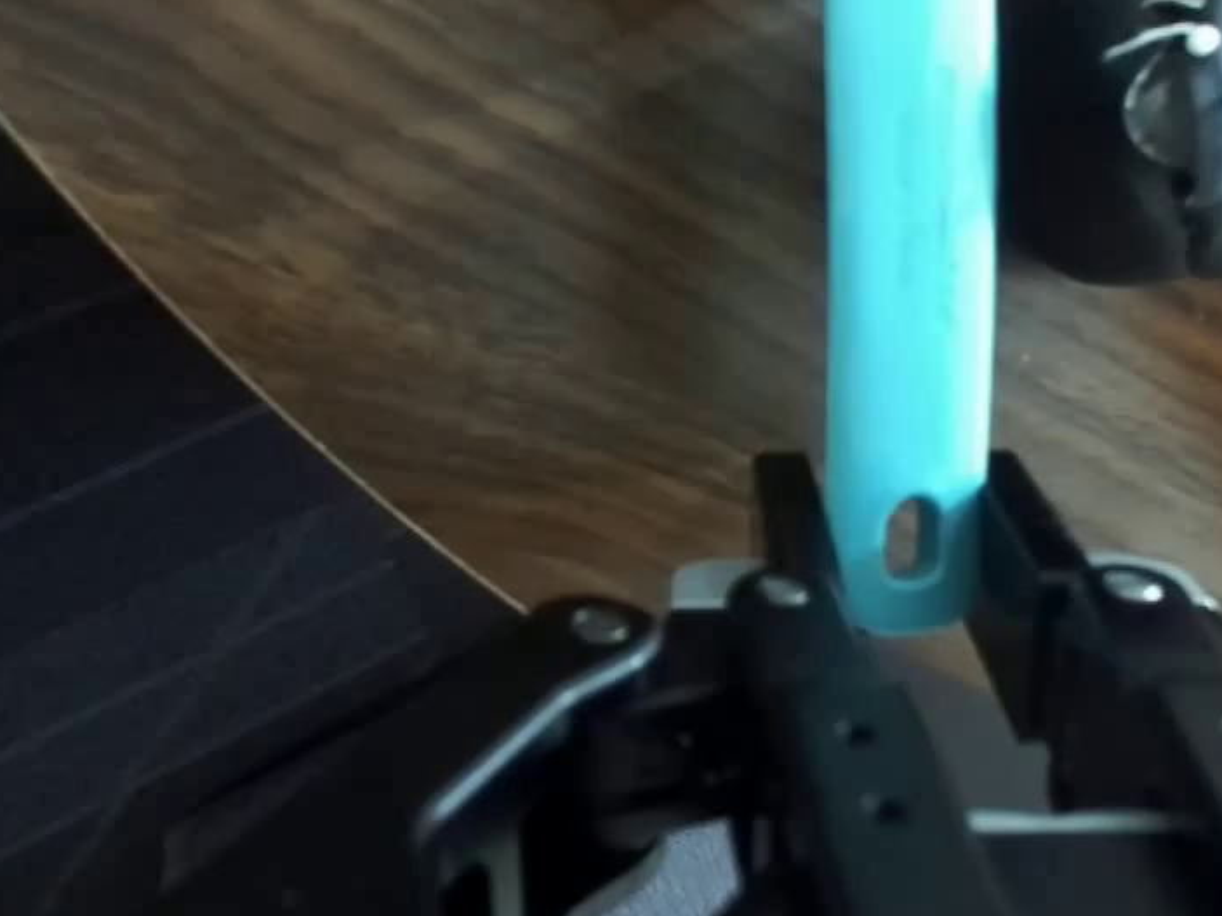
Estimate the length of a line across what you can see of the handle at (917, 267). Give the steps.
Physical span ≈ 1.9 cm
Edge pixels: (830, 267), (993, 267)
Apparent span = 993 - 830 = 163 px
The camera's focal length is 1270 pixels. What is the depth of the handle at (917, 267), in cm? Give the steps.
Distance = focal length · physical span / apparent span = 1270 · 1.9 / 163 = 14.8 cm
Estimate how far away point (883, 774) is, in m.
0.092
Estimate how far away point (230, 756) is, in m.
1.201
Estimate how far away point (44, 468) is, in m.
1.123
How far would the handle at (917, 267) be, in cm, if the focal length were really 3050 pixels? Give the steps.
Distance = focal length · physical span / apparent span = 3050 · 1.9 / 163 = 35.6 cm
